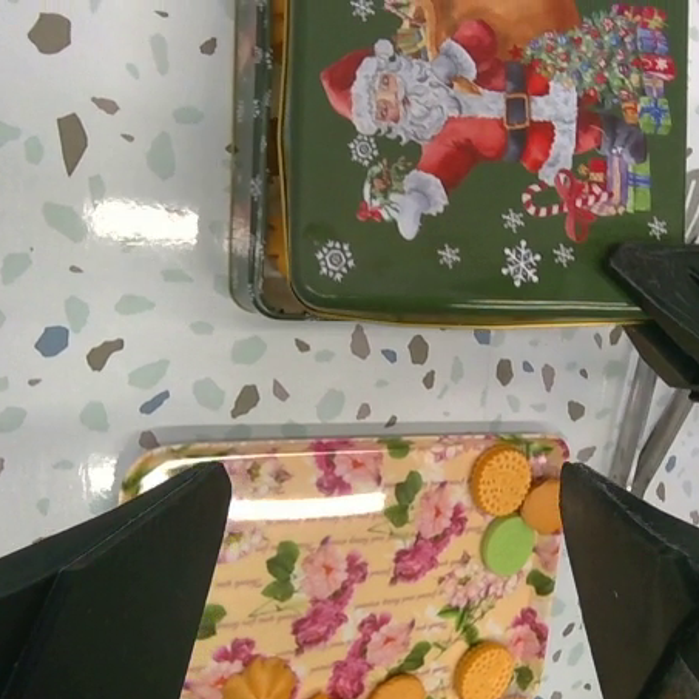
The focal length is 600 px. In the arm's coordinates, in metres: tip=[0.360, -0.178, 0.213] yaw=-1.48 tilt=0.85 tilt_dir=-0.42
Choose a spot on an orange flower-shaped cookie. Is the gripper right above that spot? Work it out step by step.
Orange flower-shaped cookie: pixel (258, 693)
Going straight down, the gripper lands at: (220, 378)
Gap right in the picture ≈ 0.014 m
Gap up in the picture ≈ -0.181 m
Picture right, in the arm's axes = (cos(yaw), sin(yaw)) = (cos(-1.48), sin(-1.48)) = (0.091, -0.996)
Picture up, in the arm's axes = (-sin(yaw), cos(yaw)) = (0.996, 0.091)
Move = gap right × picture right + gap up × picture up = 0.014 × (0.091, -0.996) + (-0.181) × (0.996, 0.091) = (-0.179, -0.030) m
Target = tip + move = (0.360, -0.178) + (-0.179, -0.030) = (0.181, -0.208) m
Distance to move = √((-0.179)² + (-0.030)²) = 0.181 m
Lined up (within 0.02 m)? 0.181 ≥ 0.02, so no
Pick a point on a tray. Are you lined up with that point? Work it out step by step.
Tray: pixel (392, 590)
Going straight down, the gripper lands at: (220, 378)
Gap right in the picture ≈ 0.103 m
Gap up in the picture ≈ -0.144 m
Picture right, in the arm's axes = (cos(yaw), sin(yaw)) = (cos(-1.48), sin(-1.48)) = (0.091, -0.996)
Picture up, in the arm's axes = (-sin(yaw), cos(yaw)) = (0.996, 0.091)
Move = gap right × picture right + gap up × picture up = 0.103 × (0.091, -0.996) + (-0.144) × (0.996, 0.091) = (-0.134, -0.116) m
Target = tip + move = (0.360, -0.178) + (-0.134, -0.116) = (0.226, -0.294) m
Distance to move = √((-0.134)² + (-0.116)²) = 0.177 m
Lined up (within 0.02 m)? 0.177 ≥ 0.02, so no
